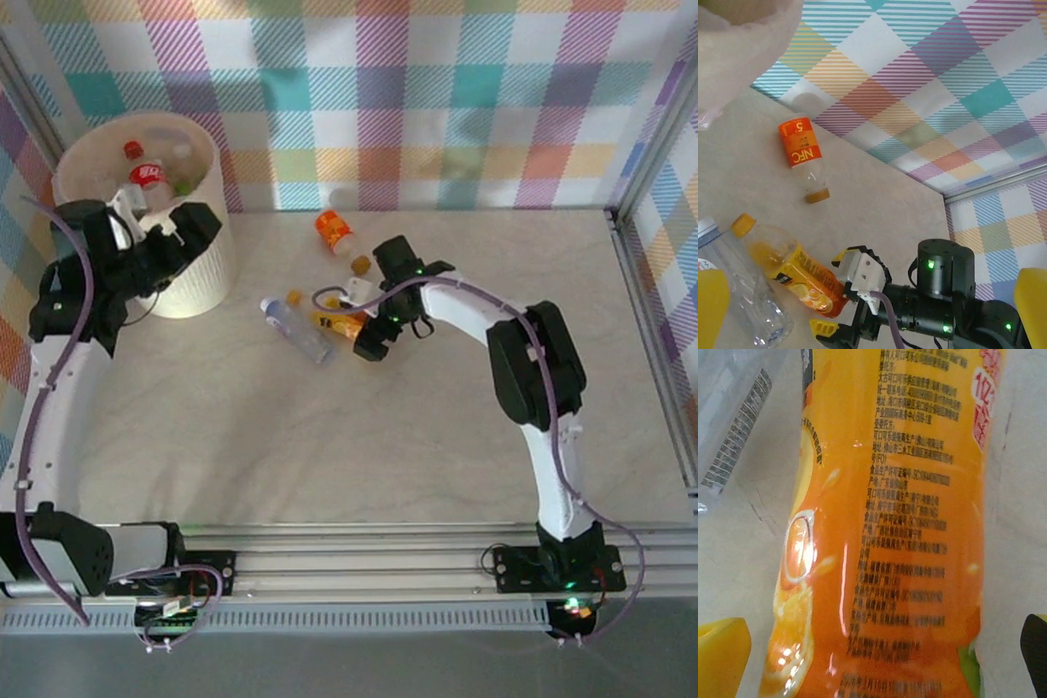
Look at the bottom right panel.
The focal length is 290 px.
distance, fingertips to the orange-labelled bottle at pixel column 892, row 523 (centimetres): 5
